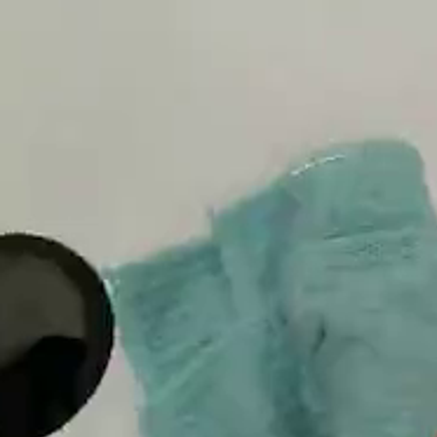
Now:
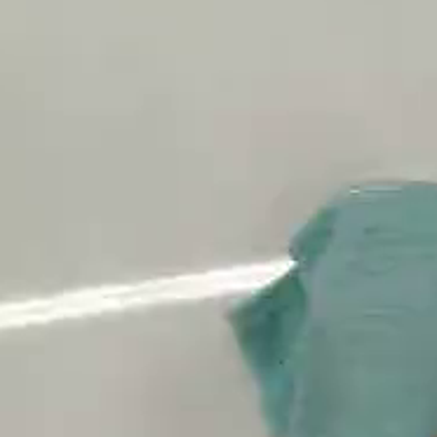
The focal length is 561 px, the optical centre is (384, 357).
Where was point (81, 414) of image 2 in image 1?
out of view
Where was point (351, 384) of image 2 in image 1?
moved
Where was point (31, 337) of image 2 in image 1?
hidden
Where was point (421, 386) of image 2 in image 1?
moved
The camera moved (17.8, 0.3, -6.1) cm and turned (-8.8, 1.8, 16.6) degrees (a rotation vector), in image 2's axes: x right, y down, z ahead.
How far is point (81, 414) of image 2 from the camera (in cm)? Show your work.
Same point in image 1: out of view, so can't triangulate
Estimated depth ~ 28.1 cm
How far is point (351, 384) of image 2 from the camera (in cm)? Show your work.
Same point in image 1: it moved, so can't triangulate
Estimated depth ~ 14.5 cm
